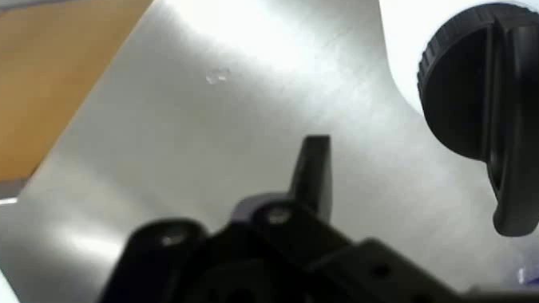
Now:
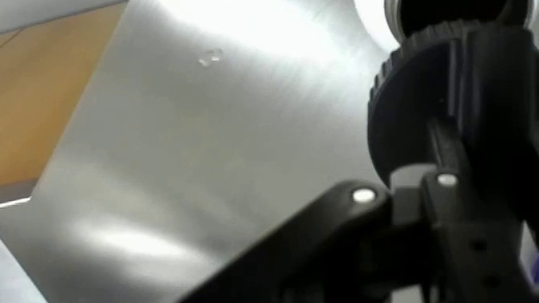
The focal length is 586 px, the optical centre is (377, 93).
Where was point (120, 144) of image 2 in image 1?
[116, 152]
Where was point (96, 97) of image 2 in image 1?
[97, 104]
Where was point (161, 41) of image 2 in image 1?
[170, 55]
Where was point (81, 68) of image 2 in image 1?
[69, 61]
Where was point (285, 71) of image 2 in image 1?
[289, 95]
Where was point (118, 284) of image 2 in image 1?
[95, 288]
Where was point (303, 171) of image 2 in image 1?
hidden
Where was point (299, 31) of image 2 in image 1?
[308, 58]
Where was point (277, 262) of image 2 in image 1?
on the gripper
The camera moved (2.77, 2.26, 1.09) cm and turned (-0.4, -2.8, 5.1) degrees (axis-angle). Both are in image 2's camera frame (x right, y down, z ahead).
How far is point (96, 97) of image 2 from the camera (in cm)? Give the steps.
Same point in image 1: (97, 104)
Lens distortion: small
With the camera's turn undone = (97, 104) rotated by (0.4, 2.8, -5.1) degrees = (133, 123)
Disparity in x = 133 - 96 = 37 px
Pixels from centre = 133 - 377 = -244 px
Depth = (focal length * move right - pixels from centre * move ahead) / disparity = (586 * 2.77 - (-244) * 1.09) / 37 = (1623.22 - (-265.96)) / 37 = 1889.18 / 37 = 51.1 cm
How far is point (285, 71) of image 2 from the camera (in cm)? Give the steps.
Same point in image 1: (289, 95)
Lens distortion: small
With the camera's turn undone = (289, 95) rotated by (0.4, 2.8, -5.1) degrees = (318, 97)
Disparity in x = 318 - 285 = 33 px
Pixels from centre = 318 - 377 = -59 px
Depth = (focal length * move right - pixels from centre * move ahead) / disparity = (586 * 2.77 - (-59) * 1.09) / 33 = (1623.22 - (-64.31)) / 33 = 1687.53 / 33 = 51.1 cm
